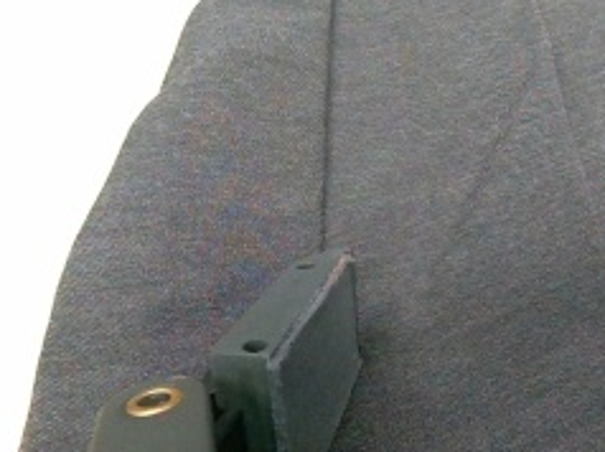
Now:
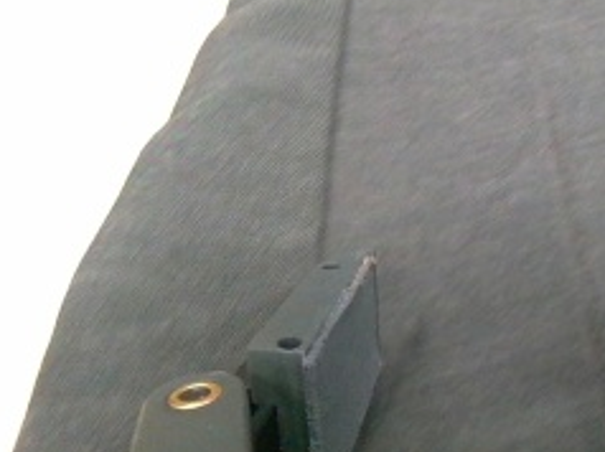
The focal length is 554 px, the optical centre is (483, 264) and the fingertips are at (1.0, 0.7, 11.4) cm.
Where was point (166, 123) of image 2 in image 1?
[161, 90]
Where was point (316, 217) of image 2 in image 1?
[317, 180]
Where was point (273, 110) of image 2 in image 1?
[265, 74]
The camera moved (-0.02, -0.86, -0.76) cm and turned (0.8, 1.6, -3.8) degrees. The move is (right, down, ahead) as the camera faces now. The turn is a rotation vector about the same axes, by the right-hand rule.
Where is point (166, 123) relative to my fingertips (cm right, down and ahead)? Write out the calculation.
Same point in image 1: (161, 90)
Lens distortion: small
With the camera's turn undone = (161, 90) rotated by (-0.8, -1.6, 3.8) degrees = (154, 74)
Disparity in y = 74 - 123 = -49 px
Pixels from centre = 74 - 264 = -190 px
Depth = (focal length × move down - pixels from centre × move ahead) / disparity = (554 × (-0.86) - (-190) × (-0.76)) / (-49) = (-476.44 - 144.4) / (-49) = -620.84 / (-49) = 12.7 cm
Right of the camera = (x - centre x) × depth / focal length = (166 - 483) × 12.7 / 554 = -7.3 cm
Down from the camera = (y - centre y) × depth / focal length = (123 - 264) × 12.7 / 554 = -3.2 cm
Offset = (right, down, depth) - fingertips = (-7.3, -3.2, 12.7) - (1.0, 0.7, 11.4) = (-8.3, -3.9, 1.3) cm
Between the fingers? no
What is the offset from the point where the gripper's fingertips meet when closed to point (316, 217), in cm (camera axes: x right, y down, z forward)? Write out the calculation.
Same point in image 1: (317, 180)
Lens distortion: small
With the camera's turn undone = (317, 180) rotated by (-0.8, -1.6, 3.8) degrees = (306, 176)
Disparity in y = 176 - 217 = -41 px
Pixels from centre = 176 - 264 = -88 px
Depth = (focal length × move down - pixels from centre × move ahead) / disparity = (554 × (-0.86) - (-88) × (-0.76)) / (-41) = (-476.44 - 66.88) / (-41) = -543.32 / (-41) = 13.3 cm
Right of the camera = (x - centre x) × depth / focal length = (316 - 483) × 13.3 / 554 = -4.0 cm
Down from the camera = (y - centre y) × depth / focal length = (217 - 264) × 13.3 / 554 = -1.1 cm
Offset = (right, down, depth) - fingertips = (-4.0, -1.1, 13.3) - (1.0, 0.7, 11.4) = (-5.0, -1.8, 1.9) cm
Between the fingers? no
